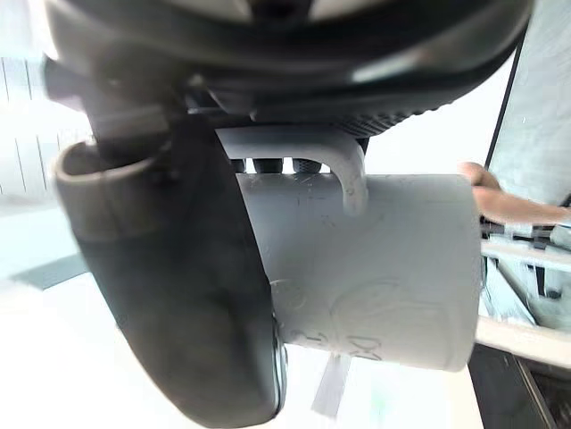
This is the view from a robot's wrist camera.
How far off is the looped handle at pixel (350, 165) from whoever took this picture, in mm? 74mm
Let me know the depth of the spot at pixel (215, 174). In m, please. 0.056m
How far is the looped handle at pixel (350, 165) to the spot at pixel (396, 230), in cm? 2.3cm
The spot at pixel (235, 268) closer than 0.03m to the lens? No
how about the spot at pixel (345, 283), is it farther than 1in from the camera Yes
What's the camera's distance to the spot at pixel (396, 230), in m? 0.077m
